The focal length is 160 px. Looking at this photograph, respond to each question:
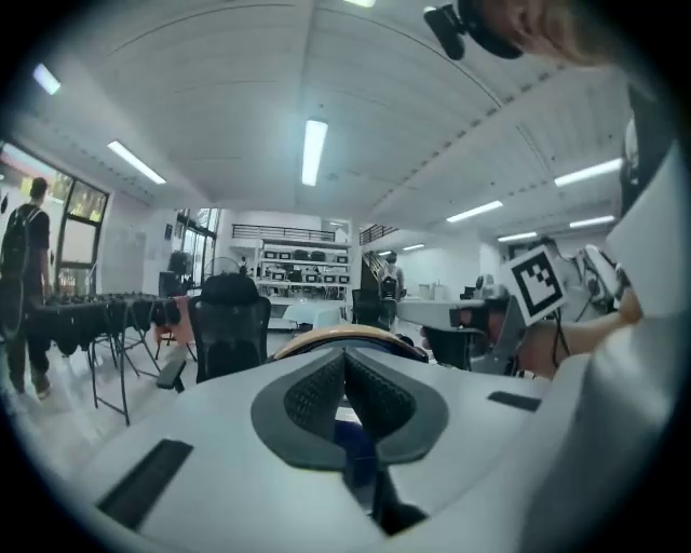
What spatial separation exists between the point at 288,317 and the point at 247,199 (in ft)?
8.86

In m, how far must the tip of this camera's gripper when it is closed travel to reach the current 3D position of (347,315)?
3.77

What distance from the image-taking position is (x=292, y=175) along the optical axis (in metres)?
2.40

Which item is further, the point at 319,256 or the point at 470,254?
the point at 470,254

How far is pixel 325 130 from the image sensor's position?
1.24 meters

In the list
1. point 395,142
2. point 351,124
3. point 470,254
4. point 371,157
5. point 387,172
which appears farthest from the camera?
point 470,254

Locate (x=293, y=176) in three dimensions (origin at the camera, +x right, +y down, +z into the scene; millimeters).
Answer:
(-824, -1533, 2358)

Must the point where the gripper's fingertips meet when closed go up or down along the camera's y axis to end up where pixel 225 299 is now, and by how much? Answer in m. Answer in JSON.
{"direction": "down", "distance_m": 0.117}

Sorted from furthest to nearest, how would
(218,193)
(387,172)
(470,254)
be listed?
(470,254) > (218,193) > (387,172)

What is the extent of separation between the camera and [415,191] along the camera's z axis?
2.82 m

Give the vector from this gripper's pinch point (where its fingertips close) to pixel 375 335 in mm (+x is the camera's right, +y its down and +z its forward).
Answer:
(36, 37, 110)

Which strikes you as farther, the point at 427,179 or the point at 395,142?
the point at 427,179

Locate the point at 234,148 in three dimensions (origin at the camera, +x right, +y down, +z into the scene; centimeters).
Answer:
(-149.5, -168.3, 166.3)

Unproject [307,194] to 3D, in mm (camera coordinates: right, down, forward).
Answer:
(-772, -1595, 3177)

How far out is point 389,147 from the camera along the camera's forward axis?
1.83 m

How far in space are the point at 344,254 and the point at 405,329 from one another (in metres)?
2.18

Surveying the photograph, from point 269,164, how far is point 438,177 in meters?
2.73

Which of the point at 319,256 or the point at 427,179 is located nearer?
the point at 427,179

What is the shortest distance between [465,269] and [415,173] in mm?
3646

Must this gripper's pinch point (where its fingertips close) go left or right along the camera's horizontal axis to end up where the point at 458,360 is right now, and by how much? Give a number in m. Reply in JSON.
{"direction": "right", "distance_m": 0.131}

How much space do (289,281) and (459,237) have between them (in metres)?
5.11

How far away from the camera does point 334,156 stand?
2051 millimetres

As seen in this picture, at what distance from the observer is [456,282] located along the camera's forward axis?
4.63 m

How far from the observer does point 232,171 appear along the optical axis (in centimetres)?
213.5

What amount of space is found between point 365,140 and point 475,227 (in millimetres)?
4445

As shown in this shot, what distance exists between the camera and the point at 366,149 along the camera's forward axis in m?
1.90

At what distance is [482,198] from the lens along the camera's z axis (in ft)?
8.50
